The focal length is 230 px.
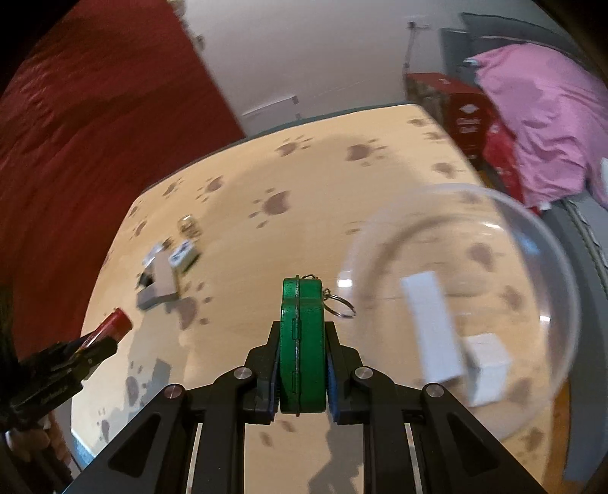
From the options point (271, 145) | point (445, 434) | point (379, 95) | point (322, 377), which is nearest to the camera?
point (445, 434)

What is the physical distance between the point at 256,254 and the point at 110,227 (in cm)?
54.6

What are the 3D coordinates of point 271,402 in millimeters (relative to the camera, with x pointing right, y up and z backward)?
(-11, -45, -69)

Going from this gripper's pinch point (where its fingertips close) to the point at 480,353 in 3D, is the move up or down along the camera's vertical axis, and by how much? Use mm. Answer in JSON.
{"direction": "down", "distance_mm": 26}

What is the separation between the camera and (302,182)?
308 millimetres

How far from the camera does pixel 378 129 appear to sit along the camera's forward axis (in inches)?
12.87

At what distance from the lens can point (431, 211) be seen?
0.222 meters

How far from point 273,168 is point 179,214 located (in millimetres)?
194

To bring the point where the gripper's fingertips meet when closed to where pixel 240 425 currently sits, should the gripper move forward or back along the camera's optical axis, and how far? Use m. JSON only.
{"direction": "back", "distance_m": 0.071}

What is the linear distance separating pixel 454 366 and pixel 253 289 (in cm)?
20.4

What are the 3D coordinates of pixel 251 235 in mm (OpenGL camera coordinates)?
(-68, 42, -288)

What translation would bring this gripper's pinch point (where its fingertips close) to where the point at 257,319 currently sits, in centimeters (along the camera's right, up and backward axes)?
(-4.9, -1.4, -9.7)

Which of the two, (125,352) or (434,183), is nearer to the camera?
(434,183)

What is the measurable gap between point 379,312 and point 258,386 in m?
0.143

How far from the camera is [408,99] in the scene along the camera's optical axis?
113.1cm

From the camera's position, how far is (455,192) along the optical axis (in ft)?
0.720

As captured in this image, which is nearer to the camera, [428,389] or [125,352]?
[428,389]

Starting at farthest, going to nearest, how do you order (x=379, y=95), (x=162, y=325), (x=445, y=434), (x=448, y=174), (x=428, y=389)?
(x=379, y=95) → (x=162, y=325) → (x=448, y=174) → (x=428, y=389) → (x=445, y=434)

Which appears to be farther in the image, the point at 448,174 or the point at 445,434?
the point at 448,174

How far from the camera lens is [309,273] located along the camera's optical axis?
234 millimetres

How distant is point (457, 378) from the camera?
13.3cm

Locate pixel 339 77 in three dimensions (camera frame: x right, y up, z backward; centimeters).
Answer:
(22.0, 124.3, -114.0)

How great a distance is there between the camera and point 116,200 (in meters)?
0.507

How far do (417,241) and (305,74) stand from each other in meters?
1.550

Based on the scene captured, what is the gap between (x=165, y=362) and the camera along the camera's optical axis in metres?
0.234

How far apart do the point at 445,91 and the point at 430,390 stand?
4.290 feet

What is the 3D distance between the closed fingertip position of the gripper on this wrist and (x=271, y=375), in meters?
0.051
